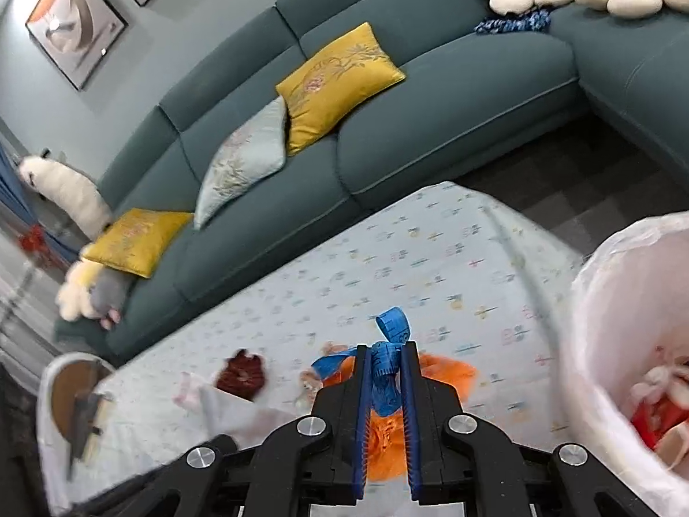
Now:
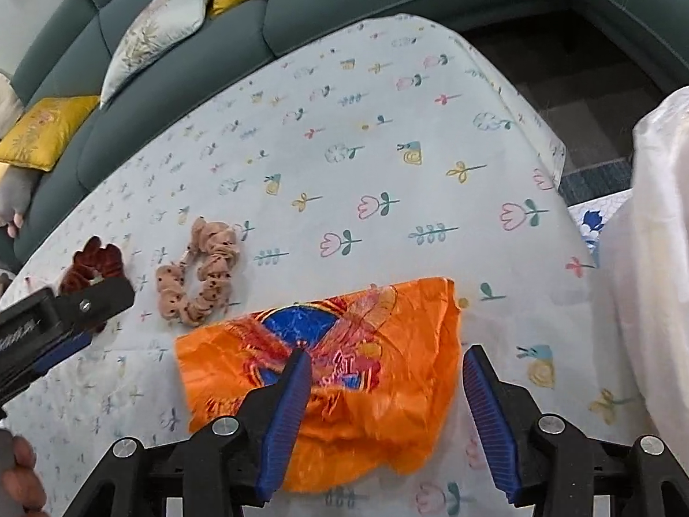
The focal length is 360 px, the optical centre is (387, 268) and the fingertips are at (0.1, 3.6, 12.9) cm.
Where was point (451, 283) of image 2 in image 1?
[474, 373]
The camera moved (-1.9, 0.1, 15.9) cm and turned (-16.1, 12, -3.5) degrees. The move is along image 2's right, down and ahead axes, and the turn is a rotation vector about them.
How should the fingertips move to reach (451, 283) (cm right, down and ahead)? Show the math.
Match in image 1: (474, 373)
Lens distortion: too large to triangulate
Depth by eye: about 14.7 cm
Right of the camera = (x - centre x) * depth / focal length = (451 - 387) * 14.7 / 360 = 2.6 cm
Down from the camera = (y - centre y) * depth / focal length = (283 - 268) * 14.7 / 360 = 0.6 cm
Offset = (right, down, depth) - fingertips = (2.6, 0.6, 14.7) - (0.1, 3.6, 12.9) = (2.5, -3.0, 1.8) cm
Between the fingers? no
